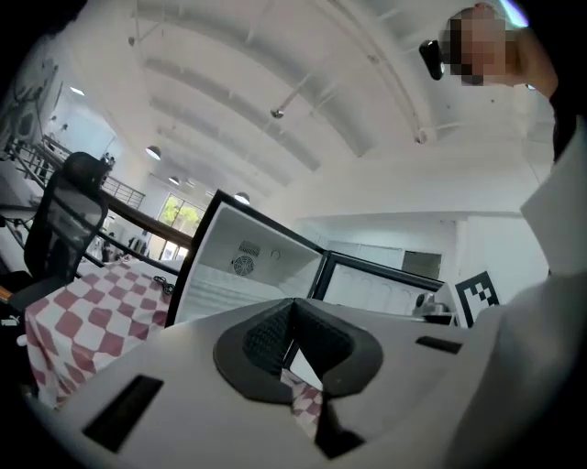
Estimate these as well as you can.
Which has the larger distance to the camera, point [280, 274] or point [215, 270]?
Of point [280, 274] and point [215, 270], the more distant from the viewpoint is point [280, 274].
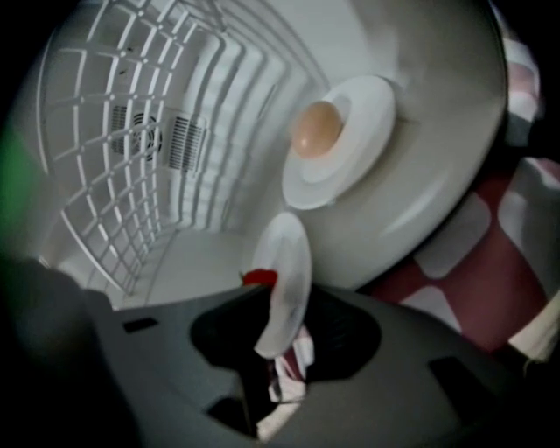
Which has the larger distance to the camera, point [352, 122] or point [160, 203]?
Of point [352, 122] and point [160, 203], the more distant from the viewpoint is point [160, 203].
